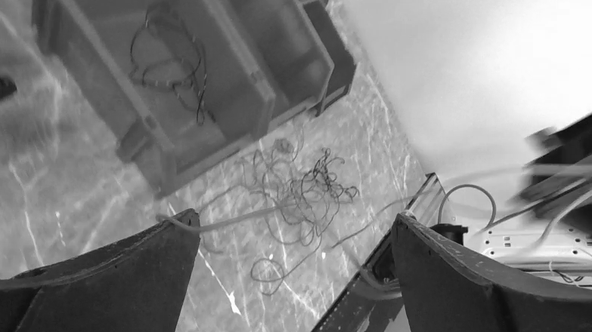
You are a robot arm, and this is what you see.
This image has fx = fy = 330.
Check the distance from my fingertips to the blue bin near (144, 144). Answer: approximately 23.4 cm
